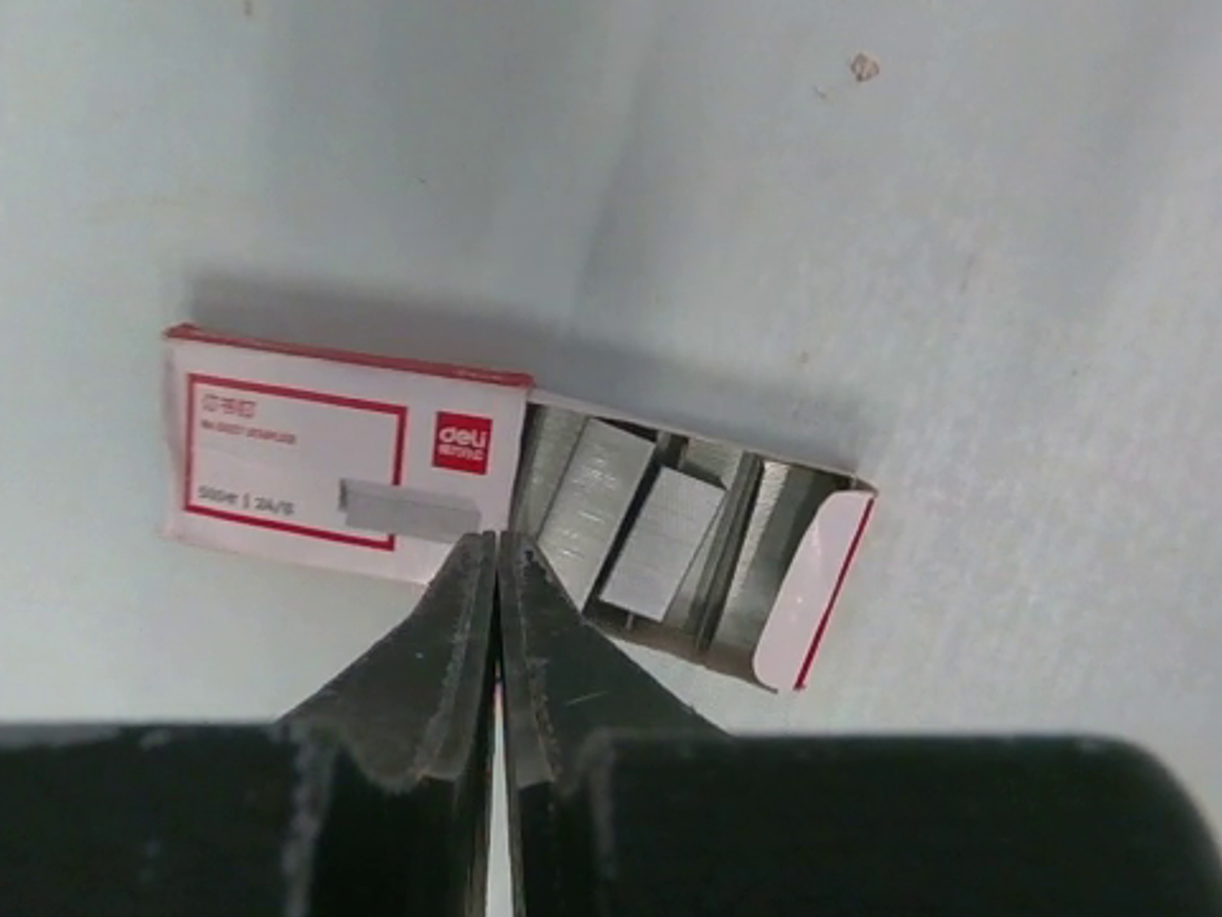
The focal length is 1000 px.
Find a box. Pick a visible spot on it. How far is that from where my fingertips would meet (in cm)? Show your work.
Where the fingertips would meet: at (496, 559), depth ≈ 14.9 cm
Box: at (699, 547), depth ≈ 17.3 cm
Forward = object depth - fingertip depth = 17.3 - 14.9 = 2.4 cm
Right of the fingertips ≈ 3.5 cm
Down from the fingertips ≈ 0.1 cm
Distance = √(forward² + right² + down²) = √(2.4² + 3.5² + 0.1²) = 4.2 cm
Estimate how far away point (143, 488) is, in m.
0.199
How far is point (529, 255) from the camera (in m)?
0.173
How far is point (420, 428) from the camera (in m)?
0.174
